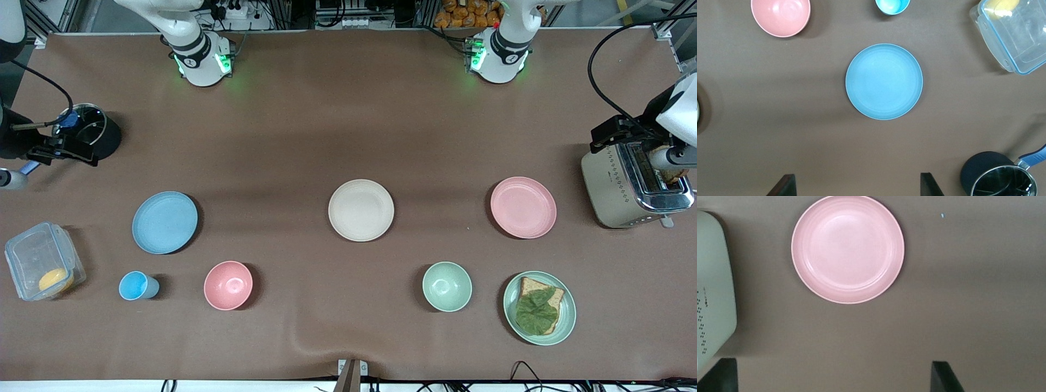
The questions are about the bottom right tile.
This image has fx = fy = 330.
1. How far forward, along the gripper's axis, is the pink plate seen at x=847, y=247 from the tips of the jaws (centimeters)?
43.9 cm
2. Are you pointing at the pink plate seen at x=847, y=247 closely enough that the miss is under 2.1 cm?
no
